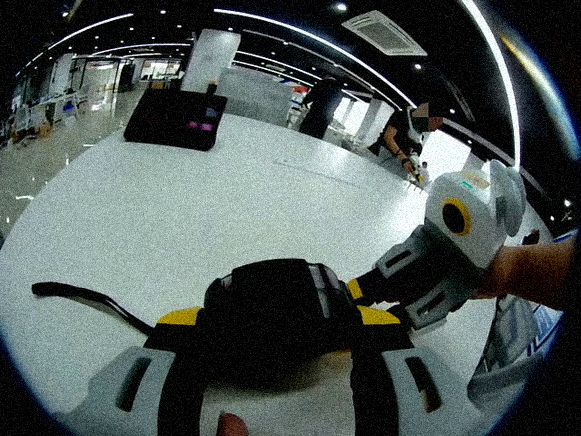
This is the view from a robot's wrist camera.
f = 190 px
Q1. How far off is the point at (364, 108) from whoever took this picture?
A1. 521.1 cm

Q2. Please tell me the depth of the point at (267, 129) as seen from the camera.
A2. 78.7 cm

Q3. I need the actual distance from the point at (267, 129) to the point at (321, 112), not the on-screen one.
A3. 139.8 cm

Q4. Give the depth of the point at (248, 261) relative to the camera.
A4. 19.5 cm

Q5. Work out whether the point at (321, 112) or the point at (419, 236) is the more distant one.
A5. the point at (321, 112)

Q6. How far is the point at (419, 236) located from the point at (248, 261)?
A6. 17.1 cm

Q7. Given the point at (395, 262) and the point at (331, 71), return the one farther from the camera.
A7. the point at (331, 71)

